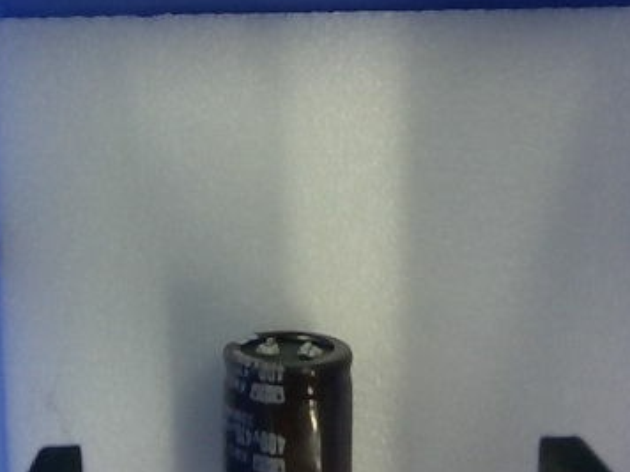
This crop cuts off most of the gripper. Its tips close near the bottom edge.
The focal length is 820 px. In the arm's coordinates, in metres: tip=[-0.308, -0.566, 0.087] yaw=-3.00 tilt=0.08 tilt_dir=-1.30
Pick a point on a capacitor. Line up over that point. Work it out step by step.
Capacitor: at (285, 377)
Spot straight below the gripper: (297, 408)
Error right in the picture ≈ -0.002 m
Error up in the picture ≈ 0.007 m
Picture right, in the arm's axes = (cos(yaw), sin(yaw)) = (cos(-3.00), sin(-3.00)) = (-0.990, -0.141)
Picture up, in the arm's axes = (-sin(yaw), cos(yaw)) = (0.141, -0.990)
Move = error right × picture right + error up × picture up = -0.002 × (-0.990, -0.141) + 0.007 × (0.141, -0.990) = (0.003, -0.007) m
New position = tip + move = (-0.308, -0.566) + (0.003, -0.007) = (-0.305, -0.573) m
Distance to move = √(0.003² + (-0.007)²) = 0.008 m
Lined up before the move (within 0.02 m)? 0.008 < 0.02, so yes
